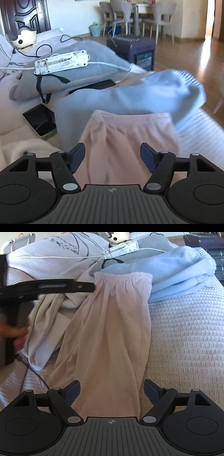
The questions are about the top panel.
The camera depth at the pink trousers at (125, 140) is 21 cm.
The range from the camera to the dark heater at (133, 49) is 78 cm.
Between the light blue garment at (135, 97) and the spot at pixel (117, 183), the one that comes first in depth is the spot at pixel (117, 183).
